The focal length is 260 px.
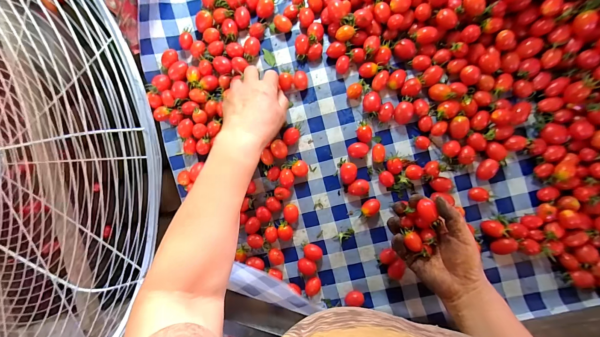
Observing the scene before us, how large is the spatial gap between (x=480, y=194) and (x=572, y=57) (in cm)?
22.6

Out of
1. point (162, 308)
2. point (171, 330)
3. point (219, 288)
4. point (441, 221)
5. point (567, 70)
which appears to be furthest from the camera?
point (567, 70)

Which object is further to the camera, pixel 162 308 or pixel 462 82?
pixel 462 82

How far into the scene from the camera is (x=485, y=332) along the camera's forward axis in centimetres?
29.3

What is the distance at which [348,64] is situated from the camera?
1.347 feet

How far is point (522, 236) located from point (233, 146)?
426 millimetres

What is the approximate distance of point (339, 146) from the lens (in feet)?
1.379

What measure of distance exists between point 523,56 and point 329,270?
437mm

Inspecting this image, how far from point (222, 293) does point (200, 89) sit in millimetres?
308

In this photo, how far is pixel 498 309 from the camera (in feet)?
0.984

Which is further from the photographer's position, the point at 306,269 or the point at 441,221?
the point at 306,269

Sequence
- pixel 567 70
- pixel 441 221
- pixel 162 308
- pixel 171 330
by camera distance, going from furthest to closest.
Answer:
pixel 567 70 > pixel 441 221 > pixel 162 308 > pixel 171 330

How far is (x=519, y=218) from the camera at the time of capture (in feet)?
1.282

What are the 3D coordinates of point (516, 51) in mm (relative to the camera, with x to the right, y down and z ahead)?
(325, -175, 391)

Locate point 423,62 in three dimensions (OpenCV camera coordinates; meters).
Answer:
(0.188, -0.162, 0.398)

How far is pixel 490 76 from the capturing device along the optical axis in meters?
0.380

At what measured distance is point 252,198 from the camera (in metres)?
0.432

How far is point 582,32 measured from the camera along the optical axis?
0.348 m

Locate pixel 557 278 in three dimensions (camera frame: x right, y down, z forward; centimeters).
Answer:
(37.7, 16.1, 38.1)

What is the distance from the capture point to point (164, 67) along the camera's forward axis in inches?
17.01

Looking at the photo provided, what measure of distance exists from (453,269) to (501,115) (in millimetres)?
231

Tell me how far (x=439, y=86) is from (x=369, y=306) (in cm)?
35.6

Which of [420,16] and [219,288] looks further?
[420,16]
